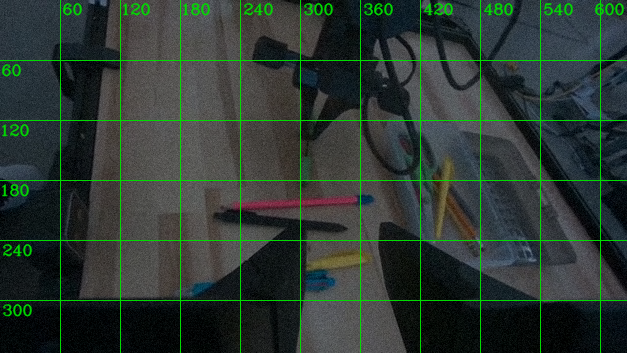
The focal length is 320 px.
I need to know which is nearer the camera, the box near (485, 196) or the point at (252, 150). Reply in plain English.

The point at (252, 150) is nearer.

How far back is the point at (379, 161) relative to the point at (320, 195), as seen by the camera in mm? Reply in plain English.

Estimated 60 mm.

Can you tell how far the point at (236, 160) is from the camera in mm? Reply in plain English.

The depth is 359 mm.

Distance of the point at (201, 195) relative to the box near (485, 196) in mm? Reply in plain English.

I get 367 mm.

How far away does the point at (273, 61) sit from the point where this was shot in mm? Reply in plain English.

About 344 mm.

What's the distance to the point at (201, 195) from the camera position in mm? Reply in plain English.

Maybe 322 mm.

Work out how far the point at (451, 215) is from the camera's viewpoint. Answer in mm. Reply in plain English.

Its depth is about 431 mm.

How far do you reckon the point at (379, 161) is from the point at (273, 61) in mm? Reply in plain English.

Approximately 191 mm.

